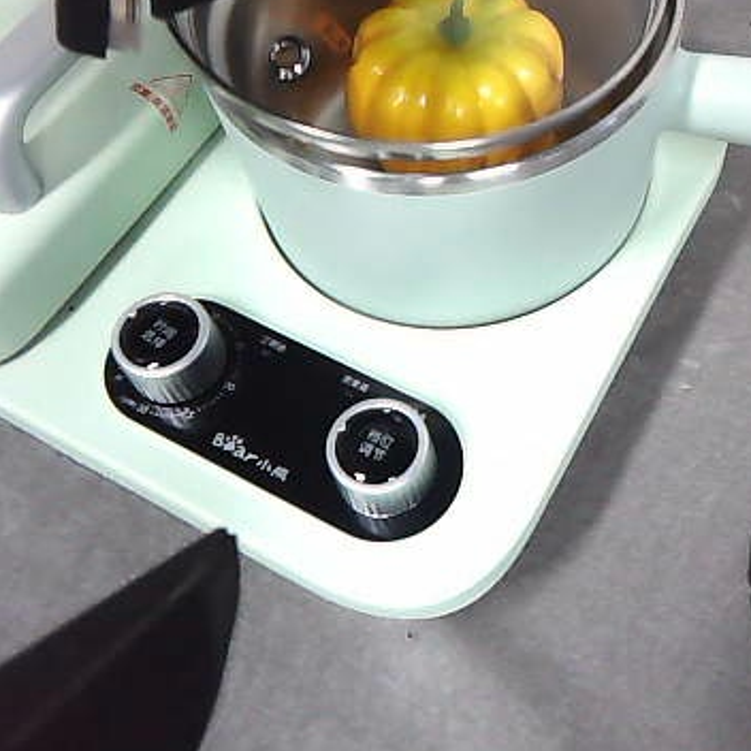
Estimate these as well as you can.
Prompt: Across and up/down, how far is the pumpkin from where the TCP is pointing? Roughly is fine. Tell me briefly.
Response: I'd say 1 centimetre left and 4 centimetres up.

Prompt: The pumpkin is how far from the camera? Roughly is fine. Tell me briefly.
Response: 34 centimetres or so.

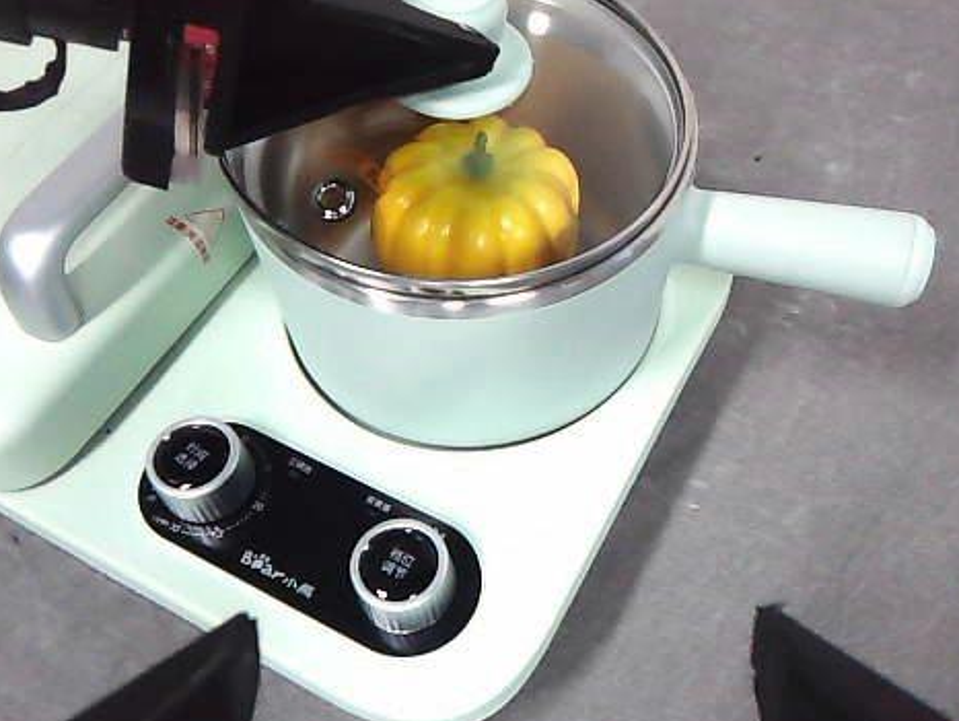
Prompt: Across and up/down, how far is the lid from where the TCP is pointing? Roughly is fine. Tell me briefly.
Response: I'd say 4 centimetres right and 7 centimetres up.

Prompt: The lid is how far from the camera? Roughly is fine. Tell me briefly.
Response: 32 centimetres or so.

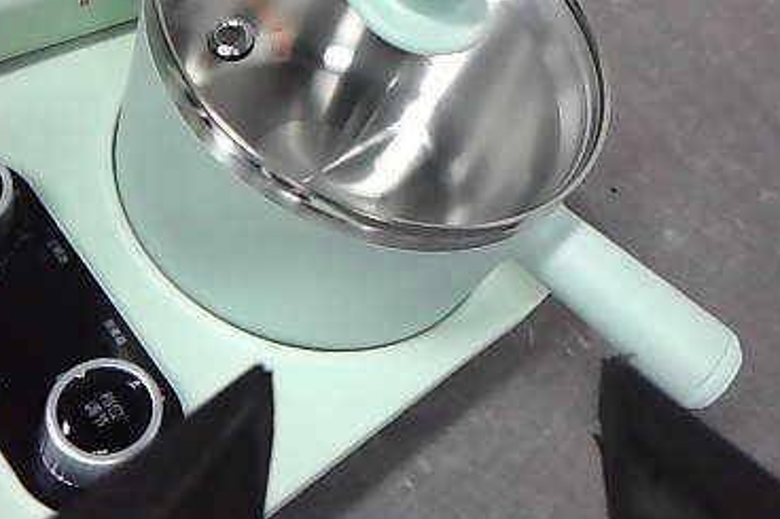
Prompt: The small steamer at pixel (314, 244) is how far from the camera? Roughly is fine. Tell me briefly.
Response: 28 centimetres or so.

